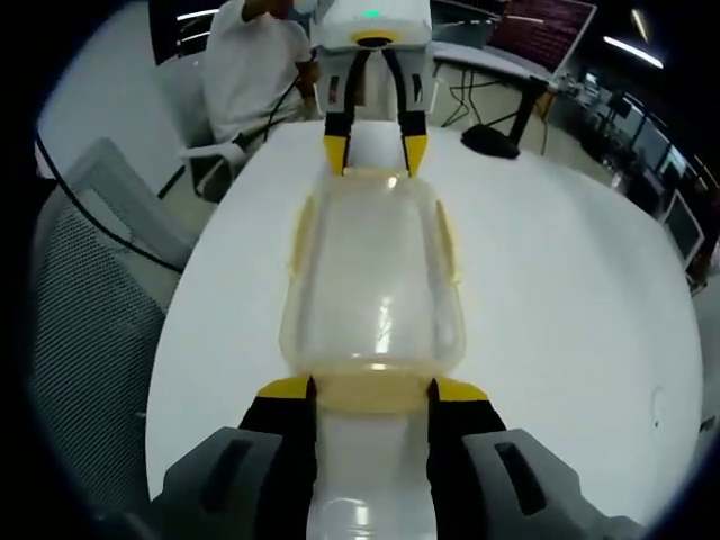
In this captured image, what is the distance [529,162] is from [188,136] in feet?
3.11

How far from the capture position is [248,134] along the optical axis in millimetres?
524

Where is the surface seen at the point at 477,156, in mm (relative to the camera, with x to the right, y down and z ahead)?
(158, -169, 291)

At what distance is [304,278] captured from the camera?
0.17 metres

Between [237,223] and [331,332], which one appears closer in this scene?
[331,332]

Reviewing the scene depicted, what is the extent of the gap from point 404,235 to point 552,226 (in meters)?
0.20

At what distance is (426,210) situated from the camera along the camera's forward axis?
0.20m

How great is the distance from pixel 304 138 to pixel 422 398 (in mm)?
353

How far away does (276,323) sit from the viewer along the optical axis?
0.16m

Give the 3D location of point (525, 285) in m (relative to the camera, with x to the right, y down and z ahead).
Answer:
(0.141, 0.011, 0.182)

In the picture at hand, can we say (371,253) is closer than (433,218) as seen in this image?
Yes

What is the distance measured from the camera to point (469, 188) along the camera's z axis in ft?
0.81

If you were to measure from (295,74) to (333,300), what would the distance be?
0.75 metres

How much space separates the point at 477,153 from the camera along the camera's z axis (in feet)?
0.98

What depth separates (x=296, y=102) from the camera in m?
0.58

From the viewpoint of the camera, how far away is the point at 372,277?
0.16 meters

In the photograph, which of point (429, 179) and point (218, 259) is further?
point (429, 179)

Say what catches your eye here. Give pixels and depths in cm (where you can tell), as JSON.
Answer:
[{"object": "white shirt", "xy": [261, 73]}, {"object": "table", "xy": [563, 281], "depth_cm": 18.4}, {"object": "grey mesh office chair", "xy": [96, 304]}]
